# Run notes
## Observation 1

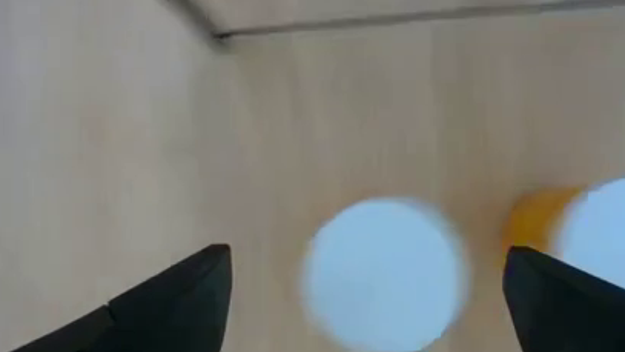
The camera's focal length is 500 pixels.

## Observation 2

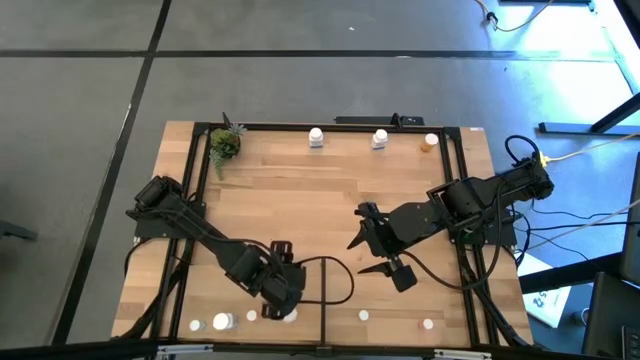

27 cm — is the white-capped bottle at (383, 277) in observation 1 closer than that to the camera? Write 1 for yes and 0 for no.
1
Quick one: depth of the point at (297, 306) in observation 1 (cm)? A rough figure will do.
About 21 cm.
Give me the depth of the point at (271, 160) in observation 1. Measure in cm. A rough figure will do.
About 21 cm.
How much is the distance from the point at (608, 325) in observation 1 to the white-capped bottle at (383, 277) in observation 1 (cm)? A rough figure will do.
About 7 cm.
